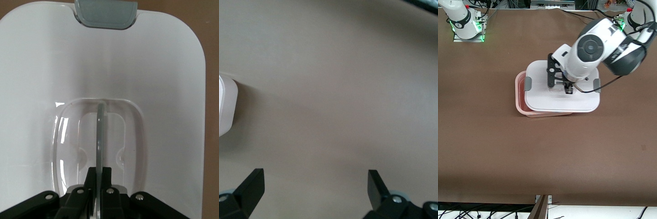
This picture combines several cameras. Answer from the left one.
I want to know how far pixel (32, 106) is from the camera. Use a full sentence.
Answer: Relative to the camera, pixel (32, 106) sits at a depth of 189 mm.
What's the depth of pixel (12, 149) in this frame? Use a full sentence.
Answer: Pixel (12, 149) has a depth from the camera of 183 mm.
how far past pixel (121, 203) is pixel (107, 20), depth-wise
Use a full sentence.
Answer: Behind pixel (121, 203), at a greater camera distance, sits pixel (107, 20), by 85 mm.
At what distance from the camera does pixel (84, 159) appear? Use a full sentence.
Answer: Pixel (84, 159) has a depth from the camera of 195 mm.
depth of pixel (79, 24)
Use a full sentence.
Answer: The camera is separated from pixel (79, 24) by 189 mm.
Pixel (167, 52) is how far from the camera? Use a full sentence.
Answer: The distance between the lens and pixel (167, 52) is 195 mm.
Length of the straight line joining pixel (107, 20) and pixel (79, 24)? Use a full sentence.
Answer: Pixel (107, 20) and pixel (79, 24) sit about 31 mm from each other.
